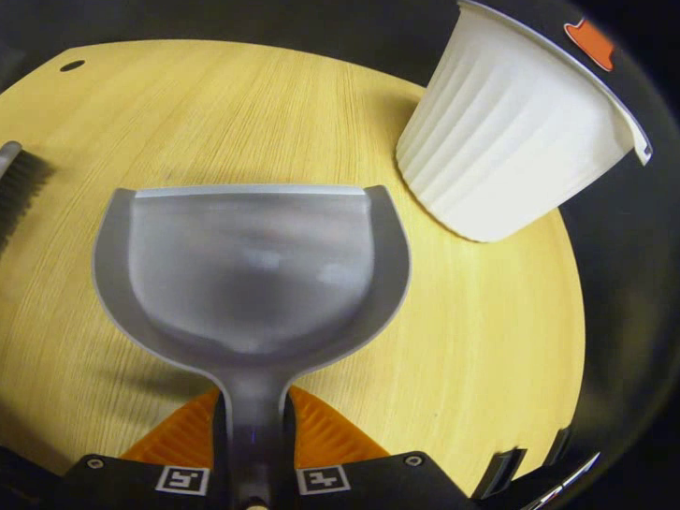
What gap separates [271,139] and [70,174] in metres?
0.178

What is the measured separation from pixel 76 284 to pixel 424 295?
0.784 feet

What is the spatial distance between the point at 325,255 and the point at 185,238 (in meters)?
0.082

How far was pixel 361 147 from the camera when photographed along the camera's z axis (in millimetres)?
264

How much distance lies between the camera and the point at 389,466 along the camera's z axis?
69mm

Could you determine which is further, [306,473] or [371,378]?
[371,378]

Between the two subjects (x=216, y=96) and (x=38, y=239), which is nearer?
(x=38, y=239)

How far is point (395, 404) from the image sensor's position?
17.1 cm

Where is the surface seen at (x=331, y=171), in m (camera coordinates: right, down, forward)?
(-0.004, -0.077, 0.237)

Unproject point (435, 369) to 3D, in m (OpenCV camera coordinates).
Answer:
(0.073, 0.088, 0.191)

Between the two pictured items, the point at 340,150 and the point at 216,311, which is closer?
the point at 216,311

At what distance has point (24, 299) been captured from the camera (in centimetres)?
11.1

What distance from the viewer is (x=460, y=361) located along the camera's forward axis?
0.658 feet

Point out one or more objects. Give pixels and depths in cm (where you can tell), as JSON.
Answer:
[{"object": "grey dustpan", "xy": [249, 267], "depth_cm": 16.0}, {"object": "white ribbed garbage bin", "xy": [506, 150]}]

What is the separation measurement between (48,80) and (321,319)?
519 millimetres

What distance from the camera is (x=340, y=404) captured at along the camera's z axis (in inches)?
6.30

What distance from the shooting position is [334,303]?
16.7 centimetres

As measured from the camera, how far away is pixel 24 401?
0.083m
